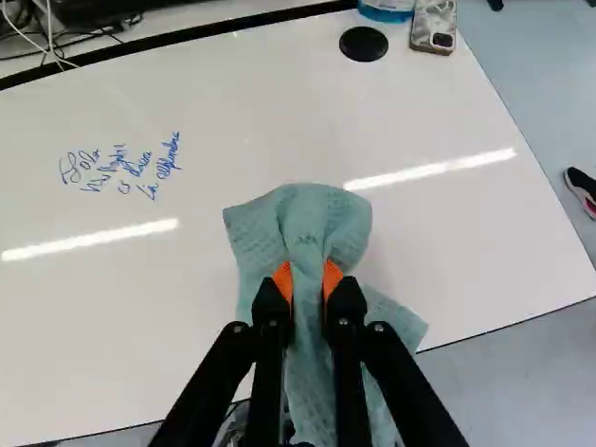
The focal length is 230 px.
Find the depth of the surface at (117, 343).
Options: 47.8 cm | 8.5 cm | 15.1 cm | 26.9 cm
26.9 cm

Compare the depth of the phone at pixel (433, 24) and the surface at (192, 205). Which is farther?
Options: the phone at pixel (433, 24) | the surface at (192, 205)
the phone at pixel (433, 24)

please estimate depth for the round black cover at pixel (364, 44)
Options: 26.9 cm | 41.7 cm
41.7 cm

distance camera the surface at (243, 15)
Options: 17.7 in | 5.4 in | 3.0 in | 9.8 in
17.7 in

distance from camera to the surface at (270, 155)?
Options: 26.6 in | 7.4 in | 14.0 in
14.0 in

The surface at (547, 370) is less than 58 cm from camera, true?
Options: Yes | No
No

